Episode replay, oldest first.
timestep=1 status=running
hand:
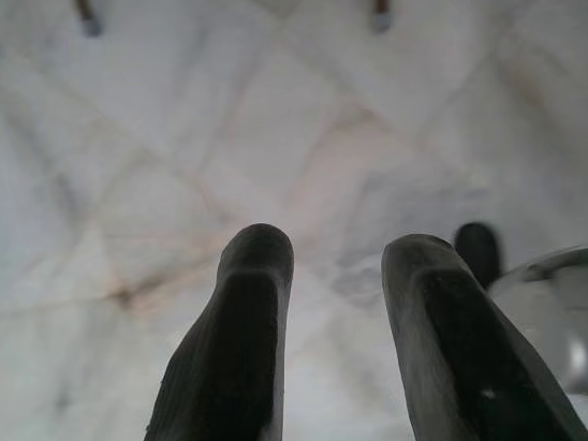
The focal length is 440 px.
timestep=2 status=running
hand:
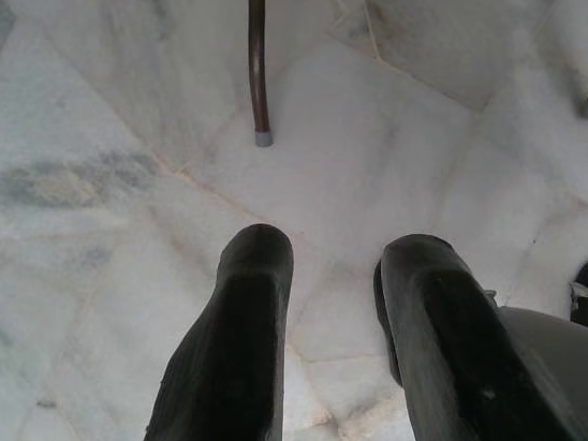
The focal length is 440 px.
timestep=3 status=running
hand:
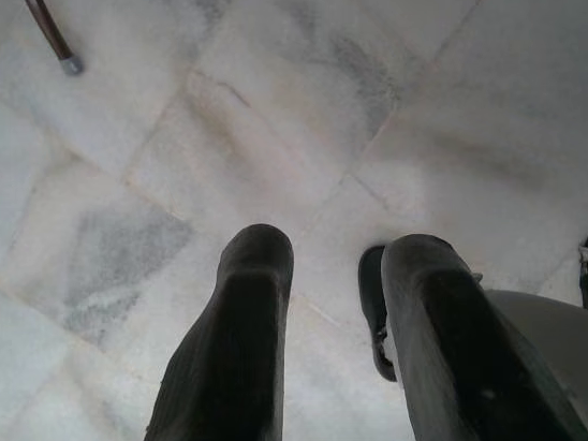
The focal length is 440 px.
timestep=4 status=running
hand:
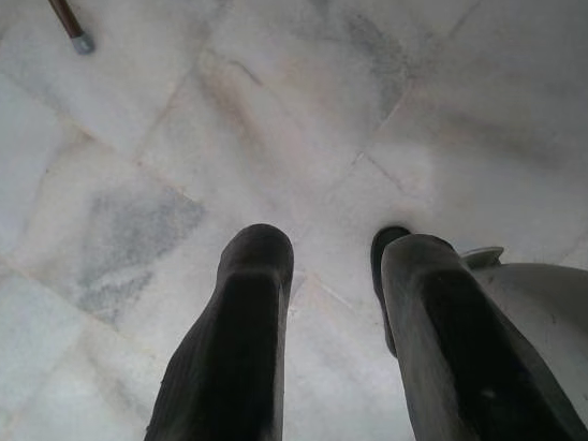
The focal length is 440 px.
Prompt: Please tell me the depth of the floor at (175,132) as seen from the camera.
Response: 0.650 m.

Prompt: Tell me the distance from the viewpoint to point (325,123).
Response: 0.621 m.

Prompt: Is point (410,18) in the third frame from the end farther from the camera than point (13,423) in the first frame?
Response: Nope.

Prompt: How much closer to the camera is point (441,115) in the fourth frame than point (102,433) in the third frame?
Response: 0.092 m.

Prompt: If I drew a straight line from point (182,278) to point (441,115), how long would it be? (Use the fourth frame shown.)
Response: 0.433 m.

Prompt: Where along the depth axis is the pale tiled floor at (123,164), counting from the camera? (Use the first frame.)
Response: 0.724 m.

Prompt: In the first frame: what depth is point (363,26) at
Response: 0.654 m.

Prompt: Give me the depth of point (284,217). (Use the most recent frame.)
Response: 0.638 m.

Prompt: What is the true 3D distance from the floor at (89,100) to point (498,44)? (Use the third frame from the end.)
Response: 0.606 m.

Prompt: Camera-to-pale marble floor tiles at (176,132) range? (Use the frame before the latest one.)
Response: 0.650 m.

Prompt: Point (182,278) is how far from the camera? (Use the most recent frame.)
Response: 0.669 m.

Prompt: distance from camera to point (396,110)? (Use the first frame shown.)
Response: 0.644 m.

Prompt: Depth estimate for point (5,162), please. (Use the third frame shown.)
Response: 0.684 m.

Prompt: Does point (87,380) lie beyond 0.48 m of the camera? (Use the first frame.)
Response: Yep.

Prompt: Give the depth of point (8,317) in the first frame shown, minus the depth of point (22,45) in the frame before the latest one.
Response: 0.101 m.

